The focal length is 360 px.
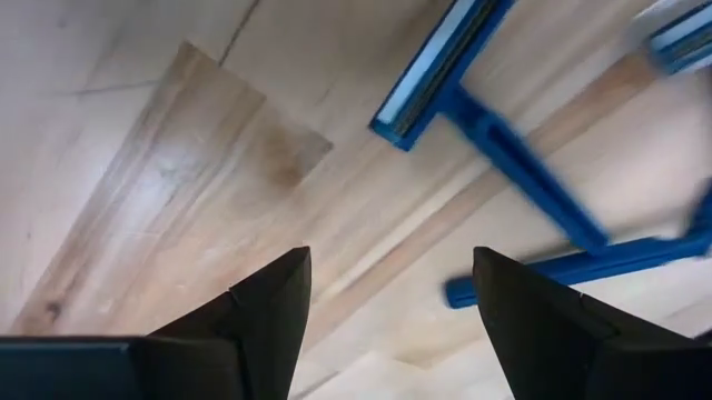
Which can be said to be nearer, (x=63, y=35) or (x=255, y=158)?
(x=63, y=35)

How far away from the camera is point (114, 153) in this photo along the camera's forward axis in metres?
0.09

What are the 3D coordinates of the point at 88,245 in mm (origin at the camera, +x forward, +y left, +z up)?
(103, 78, -12)

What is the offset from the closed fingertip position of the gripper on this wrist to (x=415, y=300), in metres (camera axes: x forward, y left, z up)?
(0.042, -0.014, -0.021)

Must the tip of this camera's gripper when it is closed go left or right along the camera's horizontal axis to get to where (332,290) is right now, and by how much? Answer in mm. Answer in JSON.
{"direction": "left", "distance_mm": 20}

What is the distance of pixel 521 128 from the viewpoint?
0.10m

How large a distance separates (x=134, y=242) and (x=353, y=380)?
0.437ft

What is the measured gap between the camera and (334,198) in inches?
4.27

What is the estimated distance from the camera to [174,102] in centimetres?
8.2

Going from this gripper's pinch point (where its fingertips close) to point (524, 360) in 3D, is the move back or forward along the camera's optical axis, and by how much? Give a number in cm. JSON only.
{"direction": "back", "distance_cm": 3.2}

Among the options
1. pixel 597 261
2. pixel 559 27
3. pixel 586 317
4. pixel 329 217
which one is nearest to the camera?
pixel 586 317

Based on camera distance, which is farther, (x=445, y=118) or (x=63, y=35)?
(x=445, y=118)

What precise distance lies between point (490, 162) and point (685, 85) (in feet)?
0.20

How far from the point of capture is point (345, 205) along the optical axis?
111 mm

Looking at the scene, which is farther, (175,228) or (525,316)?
(175,228)

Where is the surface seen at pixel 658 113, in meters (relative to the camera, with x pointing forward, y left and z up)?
(0.110, -0.093, 0.028)

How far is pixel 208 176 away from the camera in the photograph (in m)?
0.10

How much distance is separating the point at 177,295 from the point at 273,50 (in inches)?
3.53

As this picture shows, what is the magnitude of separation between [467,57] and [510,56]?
18 mm

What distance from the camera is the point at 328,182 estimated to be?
0.10m

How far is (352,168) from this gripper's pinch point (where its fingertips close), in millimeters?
32

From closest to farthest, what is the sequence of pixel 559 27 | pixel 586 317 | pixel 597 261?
pixel 586 317 → pixel 559 27 → pixel 597 261

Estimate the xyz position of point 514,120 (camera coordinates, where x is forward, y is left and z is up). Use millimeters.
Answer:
(102, -45, 24)

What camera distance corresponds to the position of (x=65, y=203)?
93 mm

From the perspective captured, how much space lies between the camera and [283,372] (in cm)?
8.1

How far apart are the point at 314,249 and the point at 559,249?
0.328ft

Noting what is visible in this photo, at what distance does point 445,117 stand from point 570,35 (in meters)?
0.04
